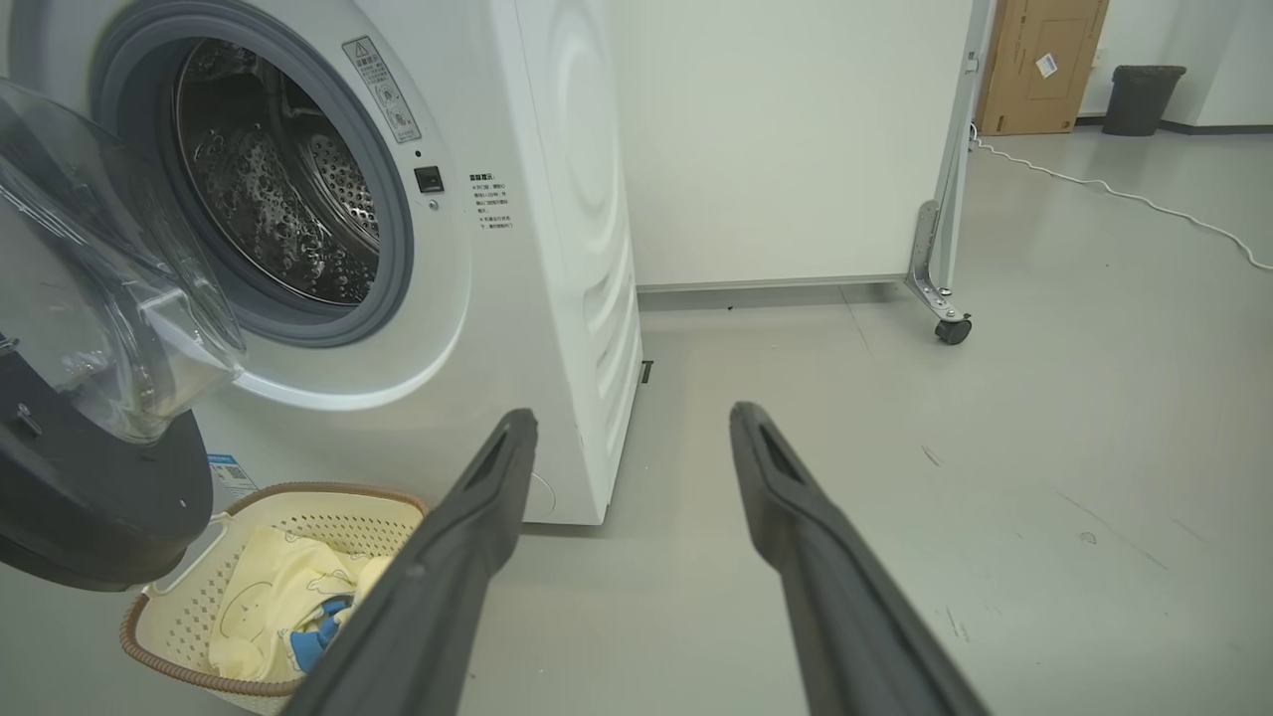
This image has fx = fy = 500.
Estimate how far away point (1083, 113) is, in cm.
258.1
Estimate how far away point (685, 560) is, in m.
0.623
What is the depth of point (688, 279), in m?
1.143
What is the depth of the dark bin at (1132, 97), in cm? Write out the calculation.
Real span ≈ 24.7 cm
Endpoints: (1112, 93), (1166, 104)
Span in the image = √((1166 - 1112)² + (104 - 93)²) = 55 px
Distance from the camera = focal length · real span / span in the image = 500 · 24.7 / 55 = 224.5 cm
